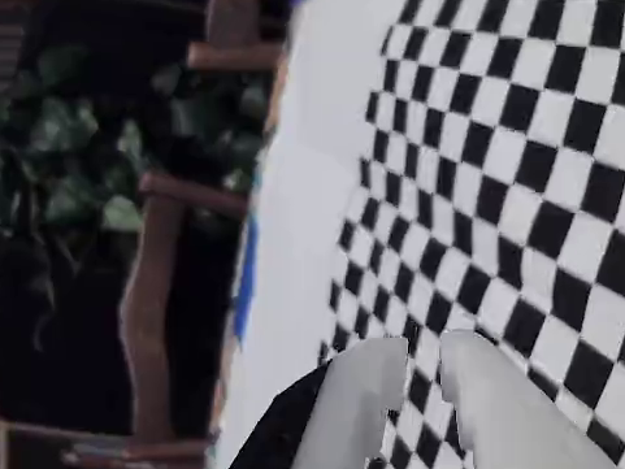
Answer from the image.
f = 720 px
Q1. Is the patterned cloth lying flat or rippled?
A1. rippled

Q2. Now determine: the spot at x=585, y=195 or the spot at x=439, y=305, which is farther from the camera?
A2. the spot at x=439, y=305

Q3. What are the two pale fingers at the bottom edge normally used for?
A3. gripping objects

Q4. Work out how far the spot at x=506, y=125 is from the camera's viewpoint. (Unit: cm)
A4. 28.1 cm

Q5. How far does the camera sit from the checkered mat at x=587, y=117 in cm?
A5. 23.1 cm

Q6. Is the spot at x=55, y=127 nearer the camera than the spot at x=433, y=450 is? Reply YES or NO.
A6. NO

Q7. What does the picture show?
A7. A tilted, blurry view of a black-and-white checkered cloth on a white surface, with pale gripper fingers at the bottom and brown wooden pieces and green leaves against a dark area on the left.

